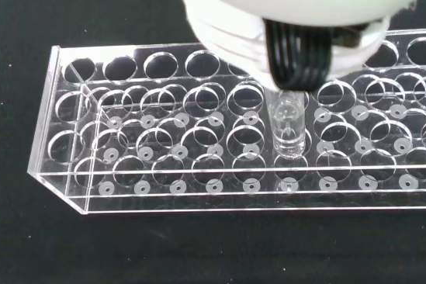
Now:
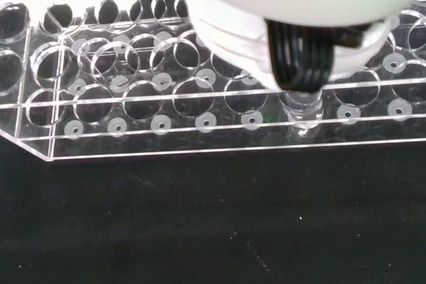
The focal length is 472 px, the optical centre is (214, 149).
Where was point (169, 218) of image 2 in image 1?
[179, 264]
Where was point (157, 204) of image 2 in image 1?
[170, 252]
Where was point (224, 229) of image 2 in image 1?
[224, 275]
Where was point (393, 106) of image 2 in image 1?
[363, 180]
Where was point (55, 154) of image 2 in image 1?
[89, 209]
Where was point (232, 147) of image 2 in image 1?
[232, 209]
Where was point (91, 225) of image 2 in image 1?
[115, 268]
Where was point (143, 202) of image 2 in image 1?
[158, 250]
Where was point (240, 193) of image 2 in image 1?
[238, 246]
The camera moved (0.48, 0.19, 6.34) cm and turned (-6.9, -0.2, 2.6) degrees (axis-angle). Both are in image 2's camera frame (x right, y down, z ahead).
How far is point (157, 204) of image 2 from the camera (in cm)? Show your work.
Same point in image 1: (170, 252)
Lens distortion: small
Without the rotation = (170, 252) rotated by (6.9, 0.2, -2.6) degrees = (176, 196)
Shift in x = 176 - 157 = 19 px
Pixels from centre = 176 - 214 = -38 px
Depth = (focal length * move right - pixels from centre * move ahead) / shift = (472 * 0.48 - (-38) * 6.34) / 19 = (226.56 - (-240.92)) / 19 = 467.48 / 19 = 24.6 cm
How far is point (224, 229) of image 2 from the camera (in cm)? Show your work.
Same point in image 1: (224, 275)
Lens distortion: small
Without the rotation = (224, 275) rotated by (6.9, 0.2, -2.6) degrees = (230, 215)
Shift in y = 215 - 229 = -14 px
Pixels from centre = 215 - 149 = 66 px
Depth = (focal length * move down - pixels from centre * move ahead) / shift = (472 * 0.19 - 66 * 6.34) / (-14) = (89.68 - 418.44) / (-14) = -328.76 / (-14) = 23.5 cm
